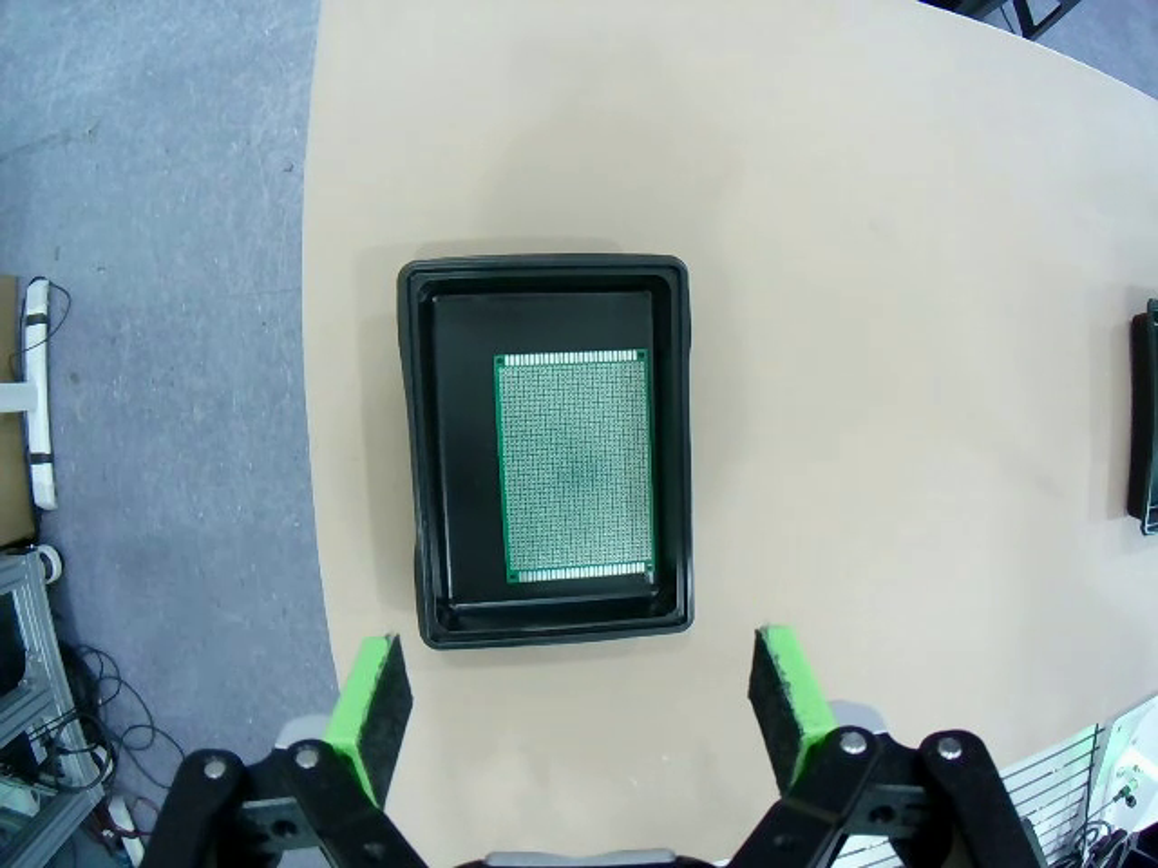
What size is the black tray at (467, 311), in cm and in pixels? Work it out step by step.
True size ≈ 19.0 cm
Edge pixels: (540, 255), (561, 640)
Size in pixels = √((561 − 540)² + (640 − 255)²) = 386 px
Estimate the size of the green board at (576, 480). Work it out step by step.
True size ≈ 11.8 cm
Edge pixels: (571, 354), (581, 578)
Size in pixels = √((581 − 571)² + (578 − 354)²) = 224 px
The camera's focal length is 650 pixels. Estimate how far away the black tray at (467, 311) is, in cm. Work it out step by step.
Distance = focal length × true size ÷ size in pixels = 650 × 19.0 ÷ 386 = 32.0 cm
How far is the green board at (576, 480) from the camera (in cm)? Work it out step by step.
Distance = focal length × true size ÷ size in pixels = 650 × 11.8 ÷ 224 = 34.2 cm
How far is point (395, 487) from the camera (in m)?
0.329
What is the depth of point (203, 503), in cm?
113.4
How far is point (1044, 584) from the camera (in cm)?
39.7
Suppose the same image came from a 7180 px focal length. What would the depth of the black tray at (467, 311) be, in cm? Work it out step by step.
Distance = focal length × true size ÷ size in pixels = 7180 × 19.0 ÷ 386 = 353.4 cm
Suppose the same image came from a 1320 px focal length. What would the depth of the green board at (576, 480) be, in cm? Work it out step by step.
Distance = focal length × true size ÷ size in pixels = 1320 × 11.8 ÷ 224 = 69.5 cm
